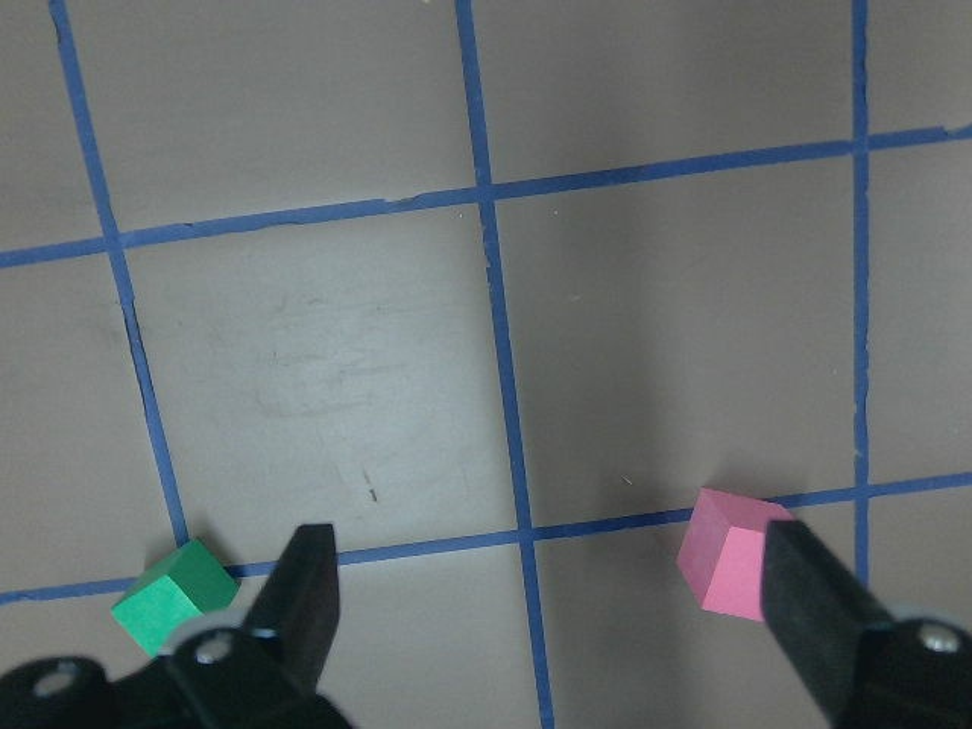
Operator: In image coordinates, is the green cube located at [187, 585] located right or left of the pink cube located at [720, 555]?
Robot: Left.
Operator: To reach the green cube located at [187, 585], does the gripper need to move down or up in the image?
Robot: Down.
